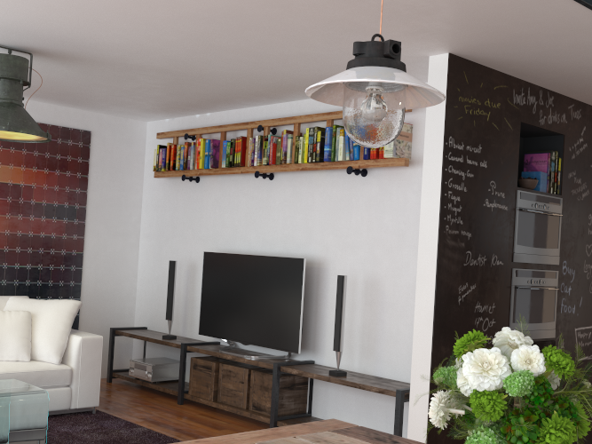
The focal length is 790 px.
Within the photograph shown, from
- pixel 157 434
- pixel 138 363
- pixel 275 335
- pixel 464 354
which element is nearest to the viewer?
pixel 464 354

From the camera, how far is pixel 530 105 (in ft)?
16.8

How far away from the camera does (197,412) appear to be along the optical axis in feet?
20.4

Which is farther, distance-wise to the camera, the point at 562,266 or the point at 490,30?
the point at 562,266

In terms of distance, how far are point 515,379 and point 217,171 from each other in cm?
525

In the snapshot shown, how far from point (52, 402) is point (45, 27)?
8.68 ft

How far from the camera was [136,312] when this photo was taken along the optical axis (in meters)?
7.72

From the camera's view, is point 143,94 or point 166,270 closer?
point 143,94

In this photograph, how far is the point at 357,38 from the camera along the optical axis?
4.35 meters

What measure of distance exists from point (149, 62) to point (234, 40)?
925 mm

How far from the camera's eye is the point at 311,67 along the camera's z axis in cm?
510

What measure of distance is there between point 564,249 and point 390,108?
384cm

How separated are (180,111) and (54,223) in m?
1.53

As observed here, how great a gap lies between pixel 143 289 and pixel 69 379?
202 centimetres

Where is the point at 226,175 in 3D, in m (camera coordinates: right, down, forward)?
(-0.60, -0.40, 6.82)

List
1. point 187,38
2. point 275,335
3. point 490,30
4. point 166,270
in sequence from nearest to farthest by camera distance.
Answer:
point 490,30 → point 187,38 → point 275,335 → point 166,270

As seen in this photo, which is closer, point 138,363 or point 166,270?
point 138,363

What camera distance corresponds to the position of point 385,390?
4.93m

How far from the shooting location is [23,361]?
5.65 metres

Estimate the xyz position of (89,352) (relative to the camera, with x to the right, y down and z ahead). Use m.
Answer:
(-1.53, 0.97, 5.80)

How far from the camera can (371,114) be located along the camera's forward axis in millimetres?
2025

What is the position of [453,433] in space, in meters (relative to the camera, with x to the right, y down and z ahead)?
(0.35, 0.48, 1.76)

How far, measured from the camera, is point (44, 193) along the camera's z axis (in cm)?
707
